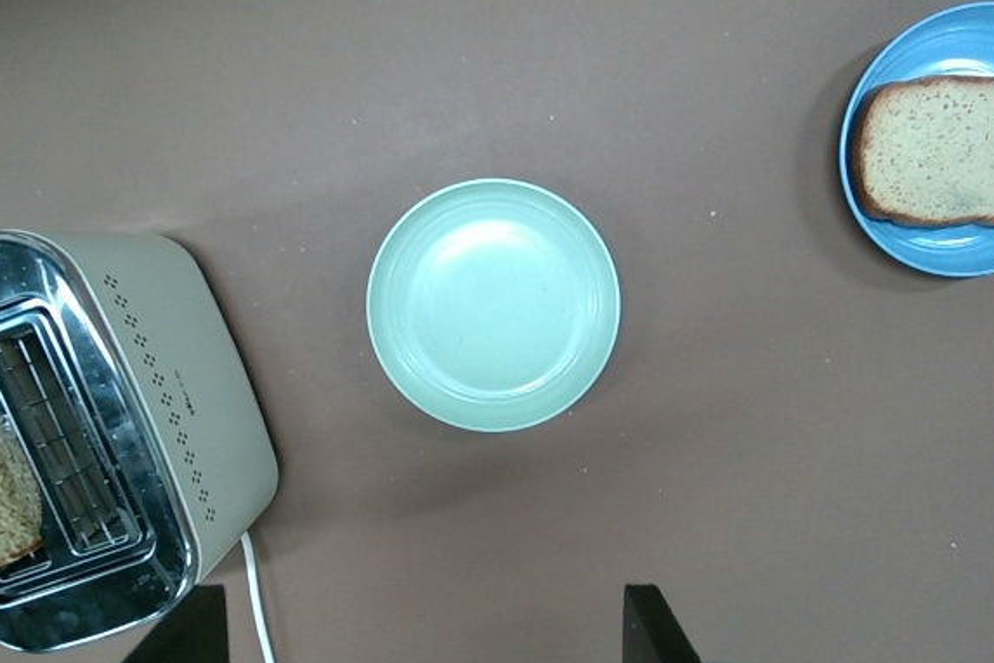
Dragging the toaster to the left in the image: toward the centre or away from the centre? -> away from the centre
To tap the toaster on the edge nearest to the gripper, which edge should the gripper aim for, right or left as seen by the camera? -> right
